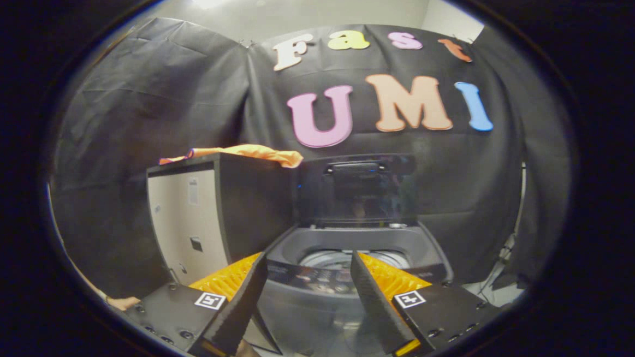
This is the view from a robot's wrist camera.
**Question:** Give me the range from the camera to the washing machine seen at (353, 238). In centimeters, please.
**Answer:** Maybe 45.7 centimeters.

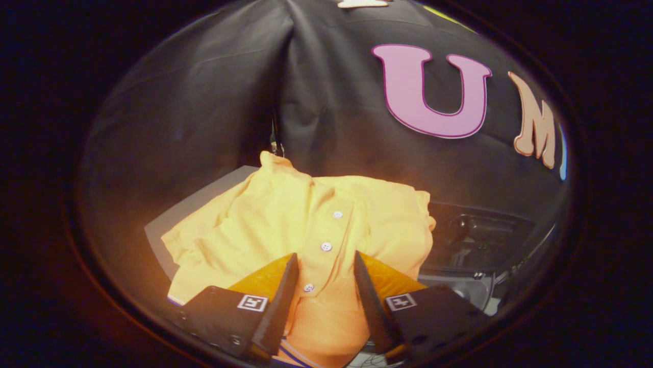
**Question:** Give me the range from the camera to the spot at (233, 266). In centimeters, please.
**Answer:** Maybe 12.0 centimeters.

